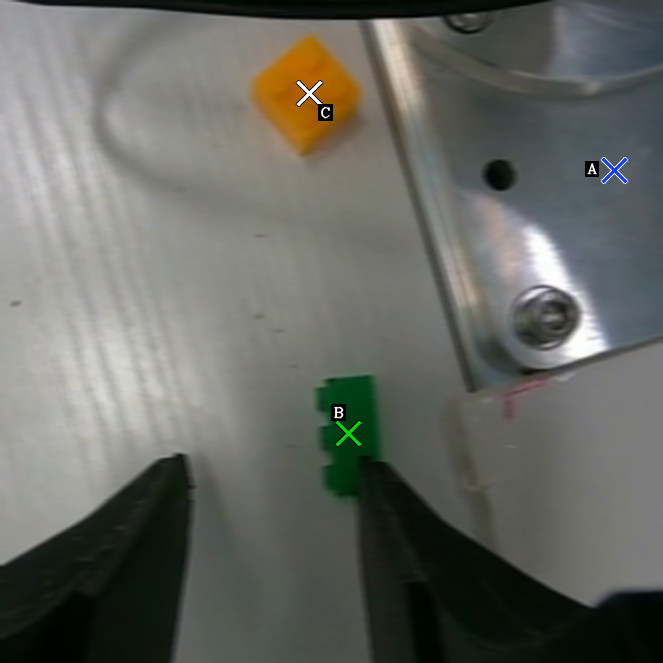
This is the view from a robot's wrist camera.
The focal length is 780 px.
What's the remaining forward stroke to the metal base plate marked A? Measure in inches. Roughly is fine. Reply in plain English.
The approach-axis offset between the TCP and the metal base plate marked A is 2 inches.
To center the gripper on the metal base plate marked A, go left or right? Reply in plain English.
Measured against the claw, the metal base plate marked A lies right.
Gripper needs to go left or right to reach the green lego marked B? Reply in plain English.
The green lego marked B is positioned to the gripper's right.
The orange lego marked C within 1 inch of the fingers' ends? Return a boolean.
False
